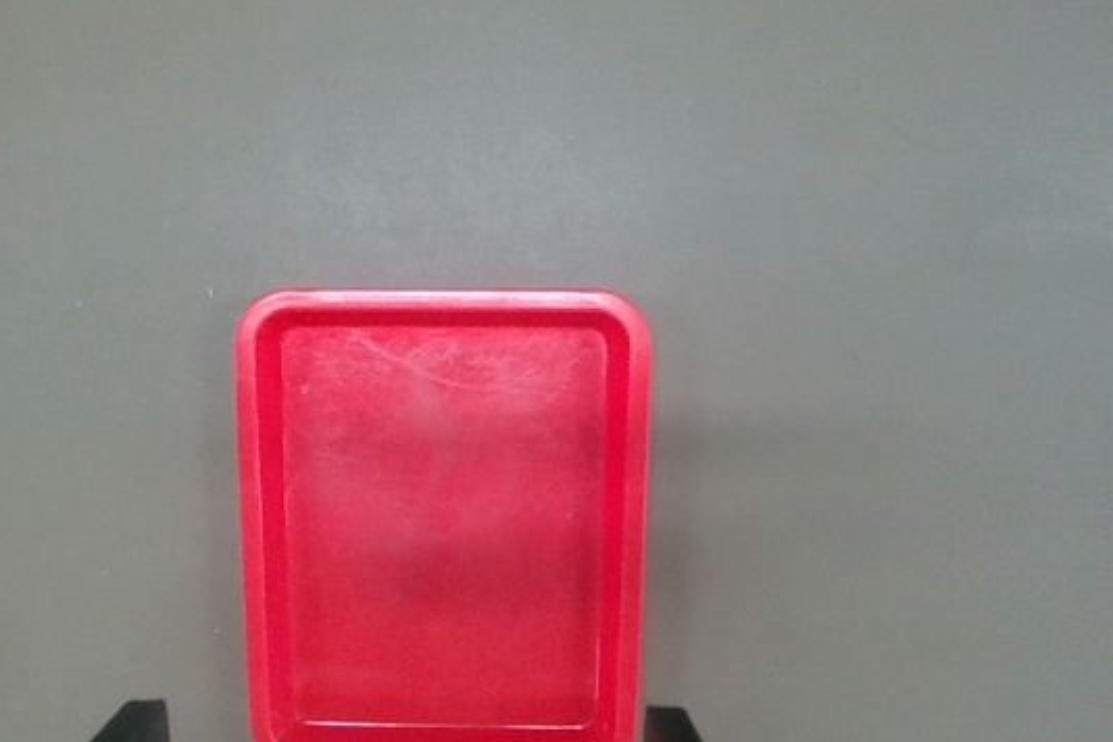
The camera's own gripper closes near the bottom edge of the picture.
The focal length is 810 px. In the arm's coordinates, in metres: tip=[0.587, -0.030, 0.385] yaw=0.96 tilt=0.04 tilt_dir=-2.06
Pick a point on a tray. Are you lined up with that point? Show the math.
Tray: at (447, 442)
Going straight down, the gripper lands at: (467, 449)
Gap right in the picture ≈ -0.013 m
Gap up in the picture ≈ 0.004 m
Picture right, in the arm's axes = (cos(yaw), sin(yaw)) = (cos(0.96), sin(0.96)) = (0.574, 0.819)
Picture up, in the arm's axes = (-sin(yaw), cos(yaw)) = (-0.819, 0.574)
Move = gap right * picture right + gap up * picture up = -0.013 * (0.574, 0.819) + 0.004 * (-0.819, 0.574) = (-0.011, -0.008) m
Goal = tip + move = (0.587, -0.030) + (-0.011, -0.008) = (0.576, -0.038) m
Distance to move = sqrt((-0.011)^2 + (-0.008)^2) = 0.014 m
Lined up (within 0.02 m)? 0.014 < 0.02, so yes
